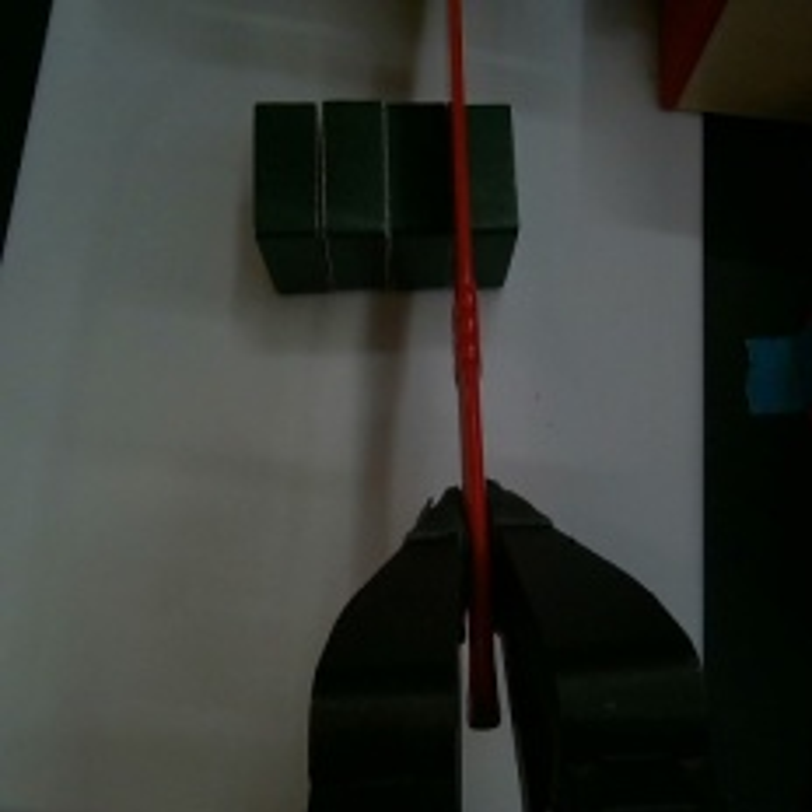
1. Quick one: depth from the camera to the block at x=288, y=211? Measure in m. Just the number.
0.18
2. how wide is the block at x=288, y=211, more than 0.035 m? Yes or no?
no
